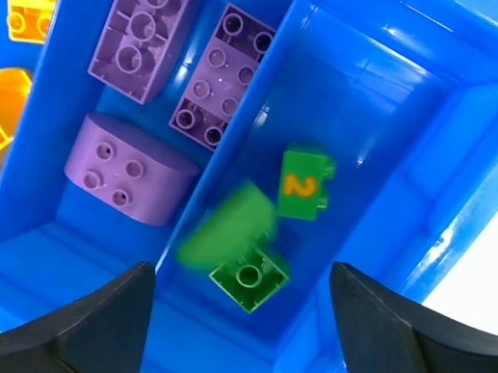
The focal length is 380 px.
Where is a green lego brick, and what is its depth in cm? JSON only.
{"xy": [306, 165], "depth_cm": 17.5}
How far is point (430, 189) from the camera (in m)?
0.152
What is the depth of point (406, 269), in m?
0.137
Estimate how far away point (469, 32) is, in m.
0.119
